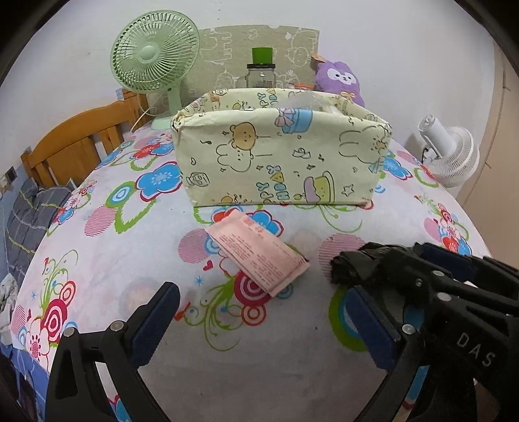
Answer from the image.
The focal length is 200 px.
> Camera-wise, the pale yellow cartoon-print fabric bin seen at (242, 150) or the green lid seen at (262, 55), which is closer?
Weighing the pale yellow cartoon-print fabric bin seen at (242, 150) against the green lid seen at (262, 55) for camera distance, the nearer is the pale yellow cartoon-print fabric bin.
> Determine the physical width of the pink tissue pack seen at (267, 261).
Width-wise, the pink tissue pack seen at (267, 261) comes in at 39 mm.
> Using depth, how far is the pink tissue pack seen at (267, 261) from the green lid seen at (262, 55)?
The pink tissue pack seen at (267, 261) and the green lid seen at (262, 55) sit about 487 mm from each other.
